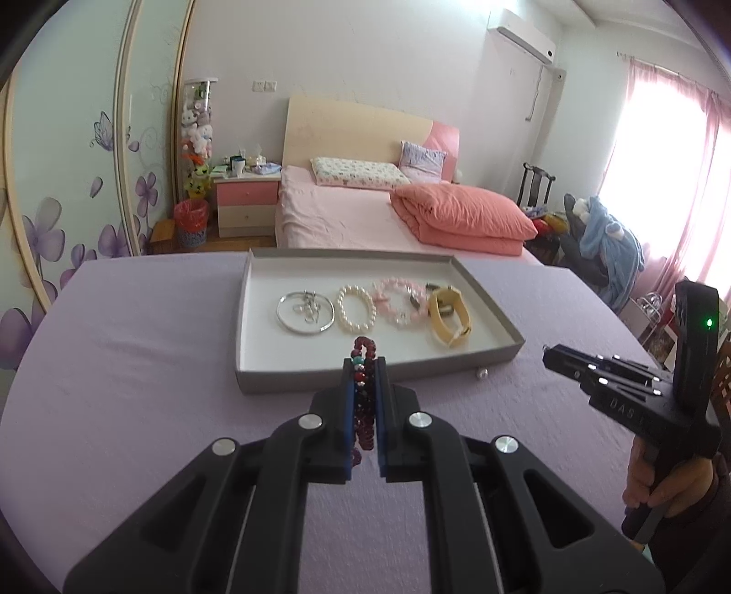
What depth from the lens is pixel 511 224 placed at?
4.174ft

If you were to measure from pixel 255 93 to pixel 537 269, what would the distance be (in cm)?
208.5

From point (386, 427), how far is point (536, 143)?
3466 millimetres

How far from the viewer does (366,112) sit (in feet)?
5.944

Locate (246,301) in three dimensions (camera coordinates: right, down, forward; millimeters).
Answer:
(-139, 4, 311)

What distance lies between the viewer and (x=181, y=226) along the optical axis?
153.0 centimetres

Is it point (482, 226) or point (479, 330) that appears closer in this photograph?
point (479, 330)

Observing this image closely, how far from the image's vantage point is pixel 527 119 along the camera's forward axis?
7.100 ft

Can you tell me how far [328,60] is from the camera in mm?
1513

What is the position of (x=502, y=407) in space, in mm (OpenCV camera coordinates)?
(152, 120, 265)

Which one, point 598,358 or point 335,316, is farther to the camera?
point 335,316

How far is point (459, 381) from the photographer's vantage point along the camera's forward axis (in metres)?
0.288

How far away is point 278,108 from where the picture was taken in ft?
5.438

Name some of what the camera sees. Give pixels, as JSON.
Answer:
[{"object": "pink bead bracelet", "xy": [401, 302]}, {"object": "silver bangle", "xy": [305, 313]}, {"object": "dark red bead necklace", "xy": [363, 389]}, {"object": "white pearl bracelet", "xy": [357, 309]}, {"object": "cream-strapped watch", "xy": [450, 320]}]

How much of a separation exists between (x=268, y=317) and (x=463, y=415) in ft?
0.781

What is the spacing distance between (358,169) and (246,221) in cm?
86.8

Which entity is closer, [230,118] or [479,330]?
[479,330]

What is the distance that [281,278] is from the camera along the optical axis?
371mm
